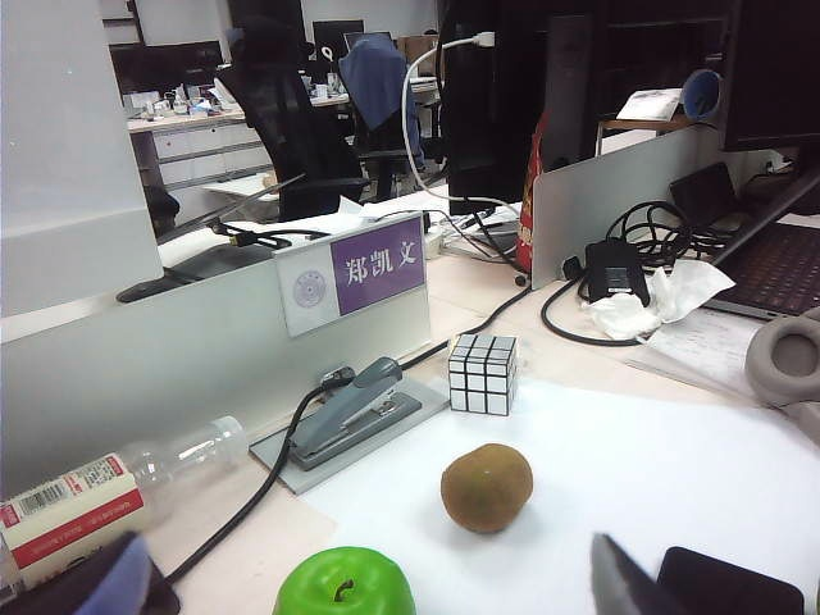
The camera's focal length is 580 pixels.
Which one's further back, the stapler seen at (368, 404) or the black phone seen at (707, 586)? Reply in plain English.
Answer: The stapler is farther.
